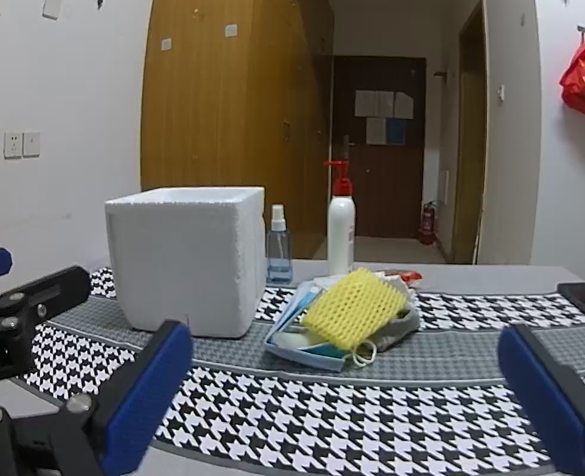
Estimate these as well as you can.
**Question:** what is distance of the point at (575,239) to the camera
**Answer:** 1208mm

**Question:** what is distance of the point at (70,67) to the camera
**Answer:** 1150mm

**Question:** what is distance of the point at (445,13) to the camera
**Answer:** 2972mm

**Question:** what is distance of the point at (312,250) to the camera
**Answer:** 3293mm

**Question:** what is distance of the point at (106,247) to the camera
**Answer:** 1530mm

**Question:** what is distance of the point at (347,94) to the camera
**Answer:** 3792mm

